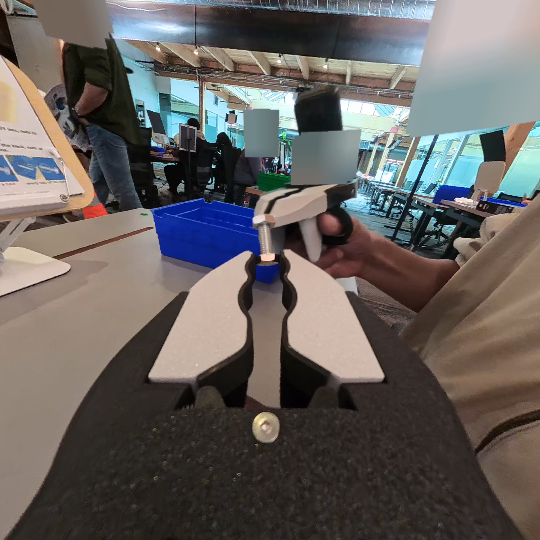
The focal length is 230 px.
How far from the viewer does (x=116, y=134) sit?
5.361 feet

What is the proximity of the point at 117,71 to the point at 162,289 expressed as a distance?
1.924m

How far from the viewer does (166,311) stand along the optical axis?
84 millimetres

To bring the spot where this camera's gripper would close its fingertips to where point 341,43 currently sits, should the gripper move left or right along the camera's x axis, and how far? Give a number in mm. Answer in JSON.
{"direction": "right", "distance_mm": 1028}

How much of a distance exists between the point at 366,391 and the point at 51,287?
479mm

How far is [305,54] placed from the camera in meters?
3.486

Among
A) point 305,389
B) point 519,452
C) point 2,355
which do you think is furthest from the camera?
point 2,355

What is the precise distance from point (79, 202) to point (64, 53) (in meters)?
1.789

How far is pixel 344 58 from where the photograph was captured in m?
3.408

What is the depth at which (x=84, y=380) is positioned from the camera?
238 millimetres

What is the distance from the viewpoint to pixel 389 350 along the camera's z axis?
70mm

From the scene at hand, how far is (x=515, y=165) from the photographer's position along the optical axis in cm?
376.6

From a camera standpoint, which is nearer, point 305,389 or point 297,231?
point 305,389

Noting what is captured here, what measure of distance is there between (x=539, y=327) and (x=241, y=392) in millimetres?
289

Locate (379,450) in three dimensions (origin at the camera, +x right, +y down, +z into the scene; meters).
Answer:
(0.022, 0.036, 0.046)

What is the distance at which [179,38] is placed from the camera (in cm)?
375.9

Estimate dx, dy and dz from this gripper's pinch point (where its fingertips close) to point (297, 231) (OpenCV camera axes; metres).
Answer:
(0.028, -0.028, 0.079)

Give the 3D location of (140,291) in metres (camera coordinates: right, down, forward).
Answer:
(-0.221, 0.036, 0.387)

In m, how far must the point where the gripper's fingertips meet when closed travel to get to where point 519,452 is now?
0.252

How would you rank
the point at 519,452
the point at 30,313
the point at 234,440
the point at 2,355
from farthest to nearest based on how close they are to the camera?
the point at 30,313, the point at 2,355, the point at 519,452, the point at 234,440

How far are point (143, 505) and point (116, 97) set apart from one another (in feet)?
7.160

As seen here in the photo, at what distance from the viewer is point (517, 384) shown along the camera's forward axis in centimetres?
19.7

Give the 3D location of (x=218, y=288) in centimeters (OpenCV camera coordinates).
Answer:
(-2.2, 0.8, 9.6)

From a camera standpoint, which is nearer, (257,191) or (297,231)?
(297,231)

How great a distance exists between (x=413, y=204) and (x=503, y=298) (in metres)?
4.091

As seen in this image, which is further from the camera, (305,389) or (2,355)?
(2,355)

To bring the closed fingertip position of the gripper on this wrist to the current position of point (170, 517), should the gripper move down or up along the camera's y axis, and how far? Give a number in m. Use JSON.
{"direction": "down", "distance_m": 0.051}
